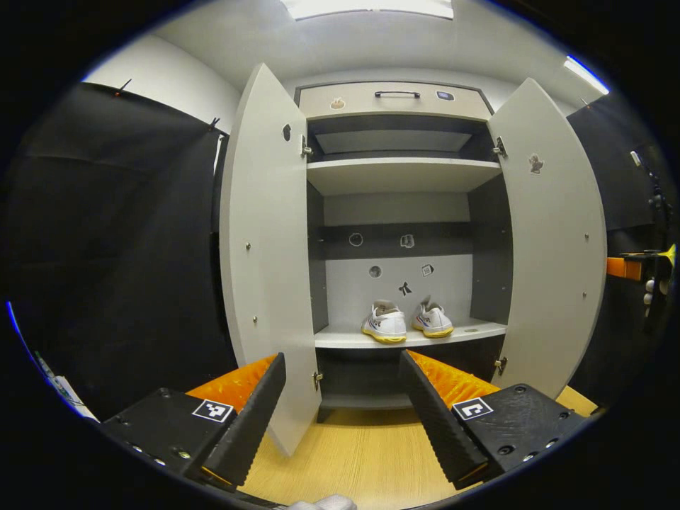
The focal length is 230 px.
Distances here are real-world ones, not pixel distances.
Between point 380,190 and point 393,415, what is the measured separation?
33.43 inches

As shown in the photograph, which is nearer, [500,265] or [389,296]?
[500,265]

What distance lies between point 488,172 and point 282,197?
0.470m

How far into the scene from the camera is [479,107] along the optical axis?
1.188ft

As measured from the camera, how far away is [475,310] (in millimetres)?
617

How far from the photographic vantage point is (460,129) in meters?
0.442

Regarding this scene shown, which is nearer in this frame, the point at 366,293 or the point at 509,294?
the point at 509,294

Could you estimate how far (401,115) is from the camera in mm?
419

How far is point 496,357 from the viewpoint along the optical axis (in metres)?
0.427

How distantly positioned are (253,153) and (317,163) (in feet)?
0.768

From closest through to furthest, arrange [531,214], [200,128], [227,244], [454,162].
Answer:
1. [227,244]
2. [531,214]
3. [454,162]
4. [200,128]

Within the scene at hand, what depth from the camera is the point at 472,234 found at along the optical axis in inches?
25.24

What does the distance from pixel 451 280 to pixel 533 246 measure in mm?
365

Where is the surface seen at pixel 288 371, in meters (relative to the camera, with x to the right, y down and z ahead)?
(-0.084, 0.212, 0.314)

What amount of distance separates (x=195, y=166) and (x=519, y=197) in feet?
3.861

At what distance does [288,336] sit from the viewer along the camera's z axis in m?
0.336

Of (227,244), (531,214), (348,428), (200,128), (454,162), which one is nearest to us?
(227,244)

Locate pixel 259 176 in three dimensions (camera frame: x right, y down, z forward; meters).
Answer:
(-0.105, -0.115, 0.265)

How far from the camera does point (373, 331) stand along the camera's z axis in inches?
18.33

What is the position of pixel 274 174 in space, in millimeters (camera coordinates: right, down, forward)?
(-97, -134, 306)

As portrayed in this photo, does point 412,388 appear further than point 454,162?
No

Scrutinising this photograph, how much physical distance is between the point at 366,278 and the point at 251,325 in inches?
20.15

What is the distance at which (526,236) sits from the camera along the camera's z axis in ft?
1.120
